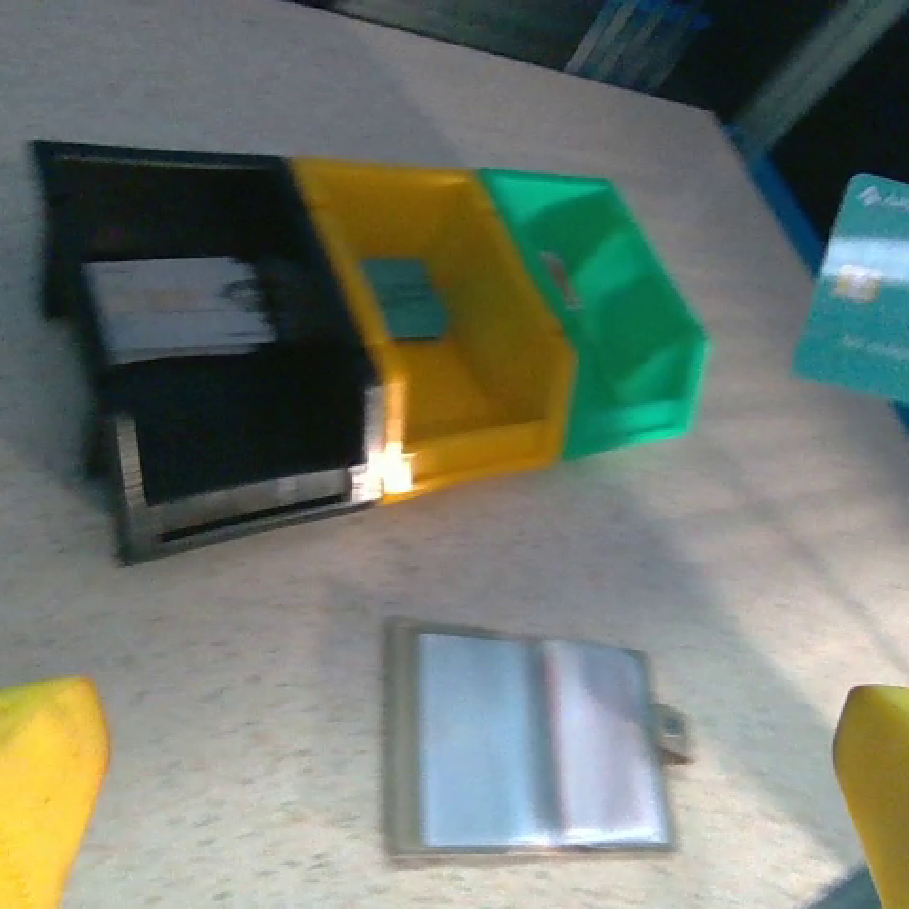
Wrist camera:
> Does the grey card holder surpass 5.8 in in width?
Nope.
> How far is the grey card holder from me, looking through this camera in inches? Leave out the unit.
14.2
